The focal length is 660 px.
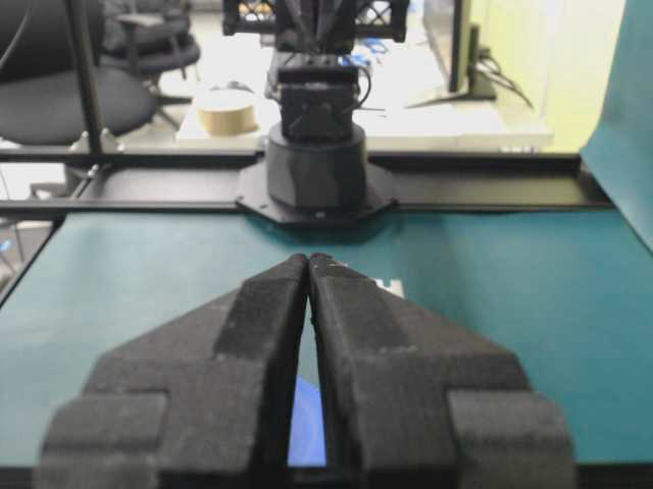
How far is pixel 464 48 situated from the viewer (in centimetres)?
126.7

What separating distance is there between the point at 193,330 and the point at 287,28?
1.924ft

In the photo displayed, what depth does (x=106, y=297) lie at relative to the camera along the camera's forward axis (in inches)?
25.77

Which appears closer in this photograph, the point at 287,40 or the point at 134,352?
the point at 134,352

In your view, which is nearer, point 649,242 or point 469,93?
point 649,242

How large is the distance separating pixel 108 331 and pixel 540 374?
1.258ft

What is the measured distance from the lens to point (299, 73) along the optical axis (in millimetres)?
701

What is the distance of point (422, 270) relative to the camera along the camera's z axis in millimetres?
704

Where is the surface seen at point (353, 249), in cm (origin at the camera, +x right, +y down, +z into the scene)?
(3.4, -0.6, 73.7)

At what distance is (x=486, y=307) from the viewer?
2.122ft

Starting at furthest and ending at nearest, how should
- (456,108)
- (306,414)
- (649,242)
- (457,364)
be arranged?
(456,108) → (649,242) → (306,414) → (457,364)

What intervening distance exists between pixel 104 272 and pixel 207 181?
24.2cm

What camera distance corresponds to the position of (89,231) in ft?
2.537

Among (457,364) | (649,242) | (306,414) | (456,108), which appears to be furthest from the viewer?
(456,108)

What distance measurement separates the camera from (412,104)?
1270 mm

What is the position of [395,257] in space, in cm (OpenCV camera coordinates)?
(8.0, 0.3, 72.5)

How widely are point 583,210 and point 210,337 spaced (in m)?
0.833

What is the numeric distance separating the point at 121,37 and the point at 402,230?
7.855 ft

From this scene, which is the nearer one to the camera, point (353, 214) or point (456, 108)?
point (353, 214)

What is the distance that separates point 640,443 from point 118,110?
195.6cm

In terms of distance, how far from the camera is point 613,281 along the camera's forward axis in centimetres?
68.9

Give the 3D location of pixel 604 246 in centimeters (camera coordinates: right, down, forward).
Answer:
(32.1, -1.0, 75.5)

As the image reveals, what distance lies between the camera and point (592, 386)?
54.9cm
